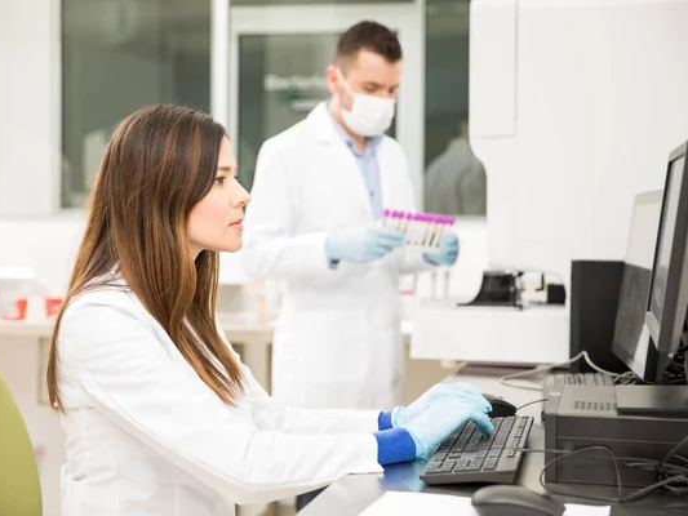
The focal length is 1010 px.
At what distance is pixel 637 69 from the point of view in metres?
2.17

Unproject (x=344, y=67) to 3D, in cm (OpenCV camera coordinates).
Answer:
(0, -51, 271)

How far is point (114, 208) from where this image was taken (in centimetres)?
135

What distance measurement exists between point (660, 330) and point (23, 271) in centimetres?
298

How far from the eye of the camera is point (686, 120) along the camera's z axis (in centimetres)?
216

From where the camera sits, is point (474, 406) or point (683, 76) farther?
point (683, 76)

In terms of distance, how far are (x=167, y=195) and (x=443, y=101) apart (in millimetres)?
2844

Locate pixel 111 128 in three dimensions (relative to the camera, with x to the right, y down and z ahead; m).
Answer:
(-1.02, -0.57, 4.39)

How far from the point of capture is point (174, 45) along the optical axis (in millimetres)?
4370

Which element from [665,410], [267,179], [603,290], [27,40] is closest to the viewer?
[665,410]

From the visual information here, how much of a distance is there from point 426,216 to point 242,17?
82.8 inches

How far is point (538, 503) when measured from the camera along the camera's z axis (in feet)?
3.26

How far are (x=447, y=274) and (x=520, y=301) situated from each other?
17.7 inches

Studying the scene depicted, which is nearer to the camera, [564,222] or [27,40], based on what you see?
[564,222]

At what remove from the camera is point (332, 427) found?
1523 mm

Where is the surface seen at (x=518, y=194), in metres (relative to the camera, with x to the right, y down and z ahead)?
(0.38, -0.14, 2.20)

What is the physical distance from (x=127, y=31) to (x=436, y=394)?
337 centimetres

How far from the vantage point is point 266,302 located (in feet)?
11.2

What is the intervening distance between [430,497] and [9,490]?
1.94ft

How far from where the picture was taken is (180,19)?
14.3ft

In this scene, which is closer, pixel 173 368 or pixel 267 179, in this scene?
pixel 173 368

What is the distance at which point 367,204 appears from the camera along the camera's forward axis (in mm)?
2661

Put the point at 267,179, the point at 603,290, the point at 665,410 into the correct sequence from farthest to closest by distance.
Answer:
the point at 267,179 → the point at 603,290 → the point at 665,410
